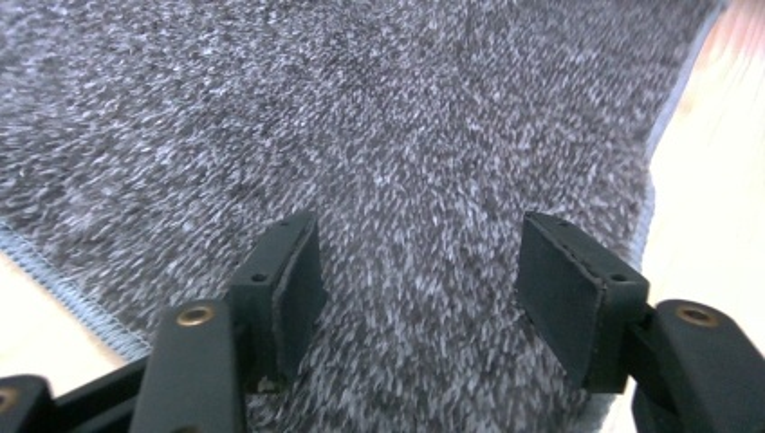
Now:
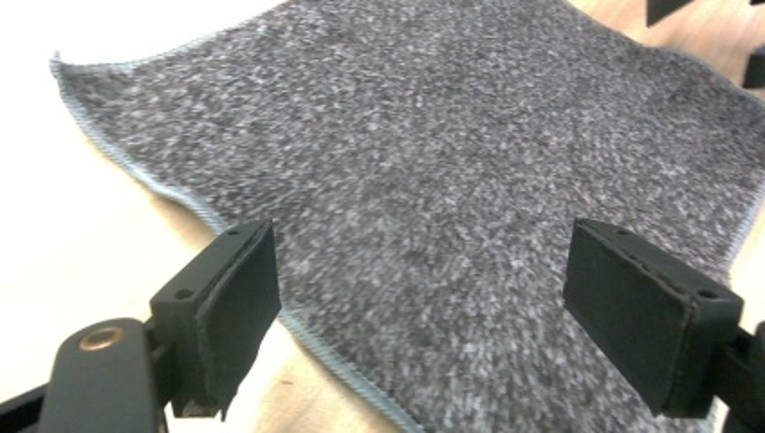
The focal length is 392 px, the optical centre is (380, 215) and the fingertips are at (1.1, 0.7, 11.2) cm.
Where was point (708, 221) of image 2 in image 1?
[624, 106]
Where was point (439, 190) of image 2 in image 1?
[285, 112]
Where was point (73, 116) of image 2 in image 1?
out of view
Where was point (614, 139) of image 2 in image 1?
[512, 33]
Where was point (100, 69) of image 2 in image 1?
out of view
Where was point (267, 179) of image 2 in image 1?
[50, 125]
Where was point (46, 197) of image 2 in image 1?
out of view
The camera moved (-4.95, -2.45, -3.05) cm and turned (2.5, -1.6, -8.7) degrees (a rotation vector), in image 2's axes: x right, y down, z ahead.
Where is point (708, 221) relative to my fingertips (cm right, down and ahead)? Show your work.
Match in image 1: (624, 106)
Lens distortion: small
Without the rotation = (624, 106) rotated by (-2.5, 1.6, 8.7) degrees = (650, 161)
Shift in y = 161 - 221 = -60 px
Pixels from centre = 161 - 215 = -54 px
Depth = (focal length · move down - pixels from centre · move ahead) / shift = (392 · (-2.45) - (-54) · (-3.05)) / (-60) = (-960.4 - 164.7) / (-60) = -1125.1 / (-60) = 18.8 cm
Right of the camera ≈ 15.9 cm
Down from the camera ≈ 0.2 cm
From the fingertips = (right, down, depth) - fingertips = (15.9, 0.2, 18.8) - (1.1, 0.7, 11.2) = (14.8, -0.5, 7.6) cm
Between the fingers? no
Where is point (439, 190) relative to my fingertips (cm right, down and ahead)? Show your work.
Match in image 1: (285, 112)
Lens distortion: small
Without the rotation = (285, 112) rotated by (-2.5, 1.6, 8.7) degrees = (313, 118)
Shift in x = 313 - 439 = -126 px
Pixels from centre = 313 - 380 = -67 px
Depth = (focal length · move right - pixels from centre · move ahead) / shift = (392 · (-4.95) - (-67) · (-3.05)) / (-126) = (-1940.4 - 204.35) / (-126) = -2144.75 / (-126) = 17.0 cm
Right of the camera = (x - centre x) · depth / focal length = (439 - 380) · 17.0 / 392 = 2.6 cm
Down from the camera = (y - centre y) · depth / focal length = (190 - 215) · 17.0 / 392 = -1.1 cm
From the fingertips = (right, down, depth) - fingertips = (2.6, -1.1, 17.0) - (1.1, 0.7, 11.2) = (1.5, -1.8, 5.8) cm
Between the fingers? no
